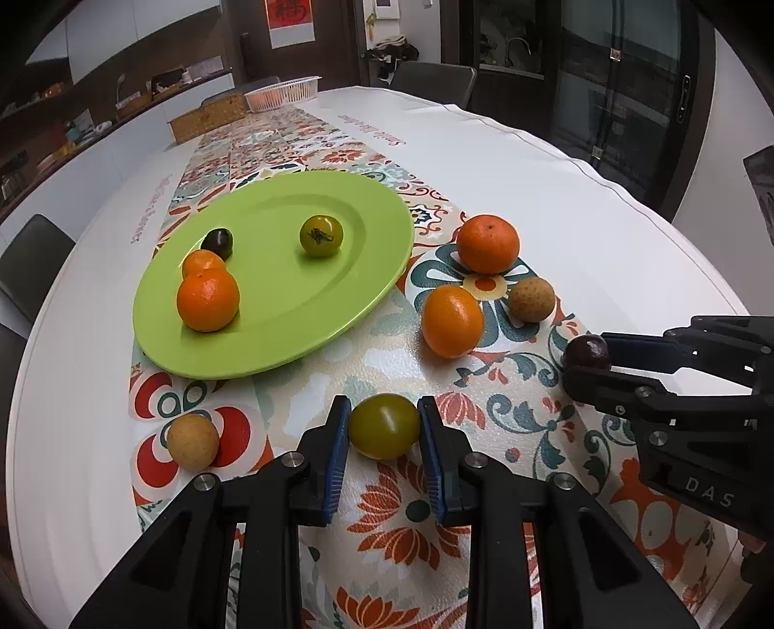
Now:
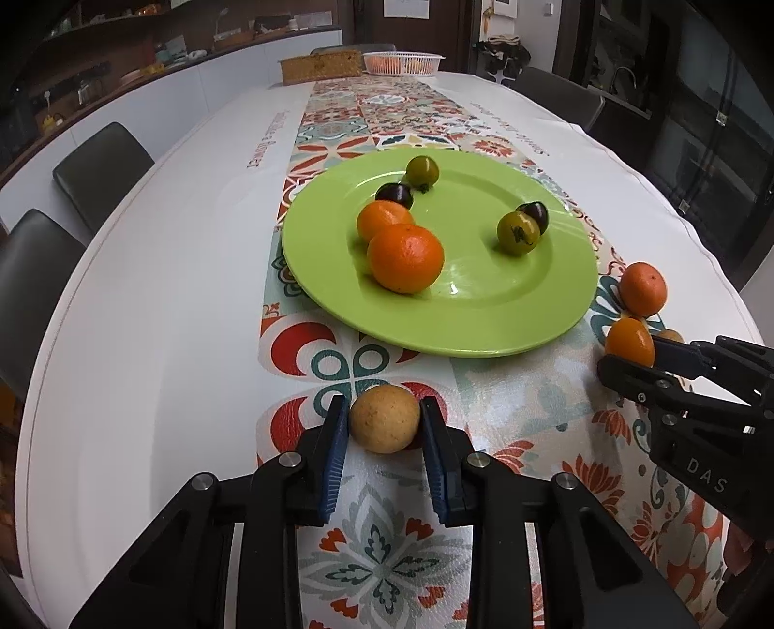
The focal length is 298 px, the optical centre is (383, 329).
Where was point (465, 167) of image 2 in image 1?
[292, 188]
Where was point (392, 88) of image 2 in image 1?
[267, 123]
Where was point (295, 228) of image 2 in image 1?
[141, 297]
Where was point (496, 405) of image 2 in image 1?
[294, 414]
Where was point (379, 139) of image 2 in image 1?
[234, 184]
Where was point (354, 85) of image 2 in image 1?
[235, 129]
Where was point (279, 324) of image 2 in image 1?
[140, 380]
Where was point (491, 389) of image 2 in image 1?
[290, 399]
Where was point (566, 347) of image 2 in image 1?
[379, 337]
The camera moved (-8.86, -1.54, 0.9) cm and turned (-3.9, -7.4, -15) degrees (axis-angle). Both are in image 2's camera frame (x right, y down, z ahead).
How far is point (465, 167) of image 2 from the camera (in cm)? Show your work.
Match in image 1: (292, 188)
Lens distortion: too large to triangulate
Depth: about 23.5 cm
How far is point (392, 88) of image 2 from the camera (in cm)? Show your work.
Match in image 1: (267, 123)
Lens distortion: too large to triangulate
Depth: about 53.0 cm
